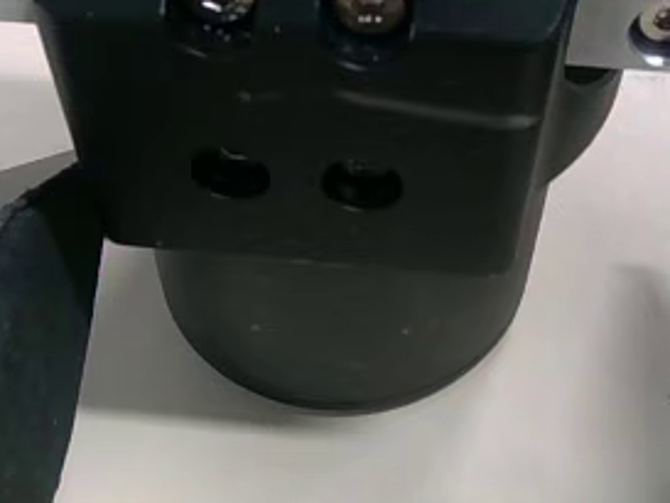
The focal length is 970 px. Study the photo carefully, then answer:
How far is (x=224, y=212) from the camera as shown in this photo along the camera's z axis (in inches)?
3.08

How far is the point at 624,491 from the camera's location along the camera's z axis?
112mm

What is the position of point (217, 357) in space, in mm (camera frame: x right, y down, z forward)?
(-14, 12, 115)

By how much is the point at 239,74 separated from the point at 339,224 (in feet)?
0.052

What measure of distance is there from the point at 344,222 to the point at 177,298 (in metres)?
0.039

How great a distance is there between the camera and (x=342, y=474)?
11.4cm

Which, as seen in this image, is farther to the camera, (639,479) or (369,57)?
(639,479)

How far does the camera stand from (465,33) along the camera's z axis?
6.2 cm

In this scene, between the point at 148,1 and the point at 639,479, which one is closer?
the point at 148,1

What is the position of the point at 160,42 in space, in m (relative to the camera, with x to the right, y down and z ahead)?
(-0.012, -0.014, 0.067)

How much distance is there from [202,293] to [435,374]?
0.091 feet

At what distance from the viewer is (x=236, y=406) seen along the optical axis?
0.118 metres

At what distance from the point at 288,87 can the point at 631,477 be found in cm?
6.9

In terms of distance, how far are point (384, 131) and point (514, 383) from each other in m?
0.059

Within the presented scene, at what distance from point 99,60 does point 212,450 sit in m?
0.059

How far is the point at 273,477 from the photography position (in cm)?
11.4

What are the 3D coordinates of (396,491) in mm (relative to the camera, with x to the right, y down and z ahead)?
(7, 26, 113)

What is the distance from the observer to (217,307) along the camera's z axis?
0.101 metres

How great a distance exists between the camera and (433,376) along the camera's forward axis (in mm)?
111

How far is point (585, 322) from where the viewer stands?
4.90 inches

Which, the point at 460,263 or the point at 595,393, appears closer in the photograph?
the point at 460,263
